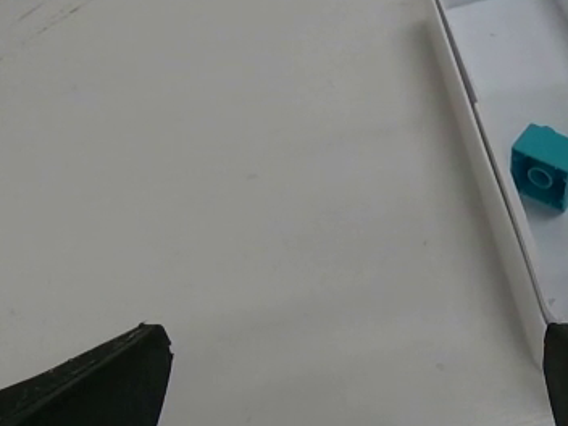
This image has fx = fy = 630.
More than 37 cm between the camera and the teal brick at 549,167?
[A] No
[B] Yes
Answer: A
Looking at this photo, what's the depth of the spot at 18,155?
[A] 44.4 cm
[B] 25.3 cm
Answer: A
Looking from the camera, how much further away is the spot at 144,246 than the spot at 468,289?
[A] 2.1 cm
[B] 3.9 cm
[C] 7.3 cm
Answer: C
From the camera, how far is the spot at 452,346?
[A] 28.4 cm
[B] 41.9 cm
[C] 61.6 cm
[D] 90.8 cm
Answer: A
